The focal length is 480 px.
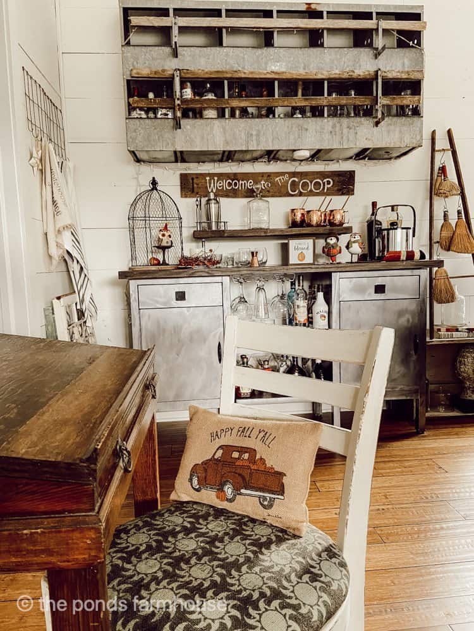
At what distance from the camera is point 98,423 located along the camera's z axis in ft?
2.27

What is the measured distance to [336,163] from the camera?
3352 millimetres

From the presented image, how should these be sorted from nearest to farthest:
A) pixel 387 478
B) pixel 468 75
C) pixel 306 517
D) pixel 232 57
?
pixel 306 517 → pixel 387 478 → pixel 232 57 → pixel 468 75

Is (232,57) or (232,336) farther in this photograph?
(232,57)

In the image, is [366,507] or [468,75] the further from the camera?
[468,75]

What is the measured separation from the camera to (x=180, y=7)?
277 cm

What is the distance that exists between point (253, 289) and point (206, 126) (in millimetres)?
1089

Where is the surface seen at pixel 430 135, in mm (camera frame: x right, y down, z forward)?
(1370, -1280, 3387)

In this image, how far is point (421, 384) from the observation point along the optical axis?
2961 mm

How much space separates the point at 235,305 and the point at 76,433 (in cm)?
248

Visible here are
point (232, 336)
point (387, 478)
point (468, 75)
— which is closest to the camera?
point (232, 336)

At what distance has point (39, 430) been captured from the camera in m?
0.65

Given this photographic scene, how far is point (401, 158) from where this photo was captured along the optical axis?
338 cm

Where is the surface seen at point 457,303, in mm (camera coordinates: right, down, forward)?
(1573, -83, 3398)

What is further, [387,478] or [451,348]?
[451,348]

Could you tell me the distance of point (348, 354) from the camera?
43.2 inches

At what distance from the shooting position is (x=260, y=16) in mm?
3023

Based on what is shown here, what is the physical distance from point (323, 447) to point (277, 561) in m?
0.30

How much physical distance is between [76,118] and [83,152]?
0.21 meters

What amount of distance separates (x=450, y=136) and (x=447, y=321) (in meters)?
1.30

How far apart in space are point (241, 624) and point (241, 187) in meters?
2.86

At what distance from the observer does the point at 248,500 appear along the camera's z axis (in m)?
1.05

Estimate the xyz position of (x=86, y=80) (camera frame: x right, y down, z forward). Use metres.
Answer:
(-0.98, -1.53, 3.09)
